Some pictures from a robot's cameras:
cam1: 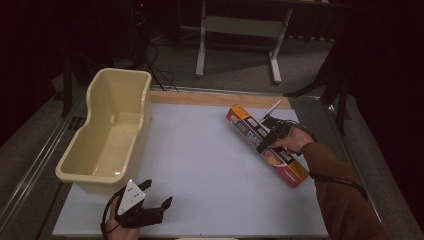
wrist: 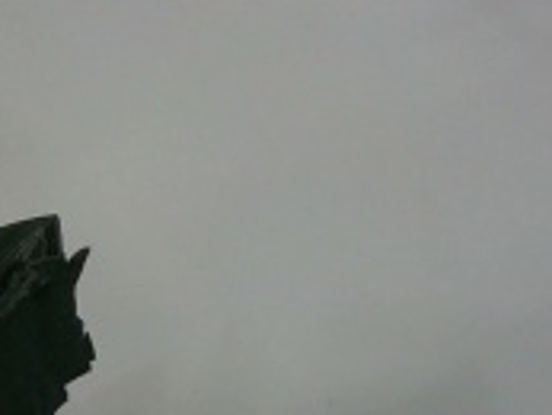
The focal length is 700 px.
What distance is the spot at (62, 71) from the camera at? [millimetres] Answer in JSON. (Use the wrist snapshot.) {"value_mm": 292}
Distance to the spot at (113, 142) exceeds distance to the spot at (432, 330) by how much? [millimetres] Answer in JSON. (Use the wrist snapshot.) {"value_mm": 55}
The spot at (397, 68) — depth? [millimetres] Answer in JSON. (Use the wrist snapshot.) {"value_mm": 313}
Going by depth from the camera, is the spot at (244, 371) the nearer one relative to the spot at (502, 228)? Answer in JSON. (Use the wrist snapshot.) {"value": true}
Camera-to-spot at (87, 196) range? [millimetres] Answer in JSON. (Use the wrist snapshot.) {"value_mm": 237}
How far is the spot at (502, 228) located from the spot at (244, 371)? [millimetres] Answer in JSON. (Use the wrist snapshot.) {"value_mm": 108}
